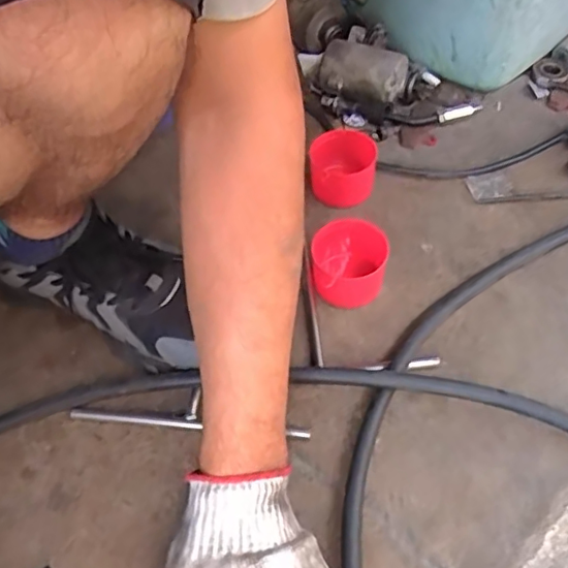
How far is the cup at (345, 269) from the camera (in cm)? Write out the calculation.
Edge pixels: (349, 217), (349, 309)
Real size ≈ 8.3 cm
Apparent size = 309 - 217 = 92 px
Focal length ≈ 590 px
Depth = focal length · real size / apparent size = 590 · 8.3 / 92 = 53.2 cm
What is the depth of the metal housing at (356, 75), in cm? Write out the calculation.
Edge pixels: (320, 61), (406, 83)
Real size ≈ 10.1 cm
Apparent size = √((406 - 320)² + (83 - 61)²) = 89 px
Depth = focal length · real size / apparent size = 590 · 10.1 / 89 = 67.0 cm
